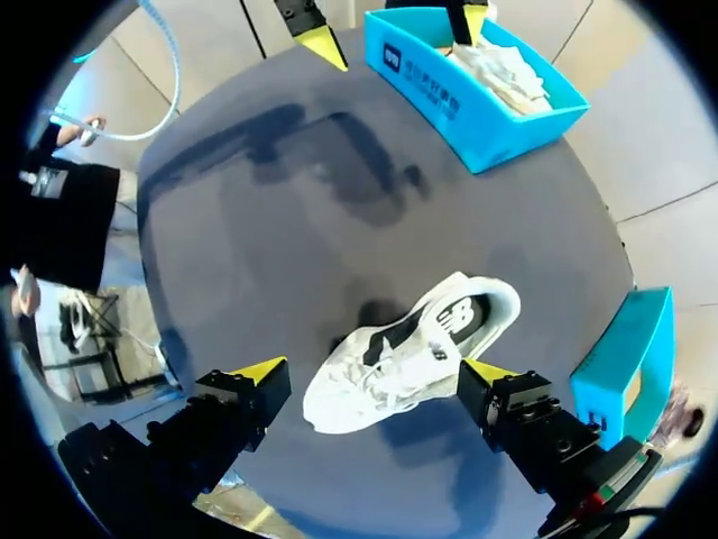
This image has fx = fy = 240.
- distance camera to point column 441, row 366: 204 mm
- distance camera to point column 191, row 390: 295 mm
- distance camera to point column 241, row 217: 329 mm
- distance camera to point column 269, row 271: 320 mm
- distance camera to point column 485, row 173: 337 mm
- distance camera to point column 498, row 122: 218 mm
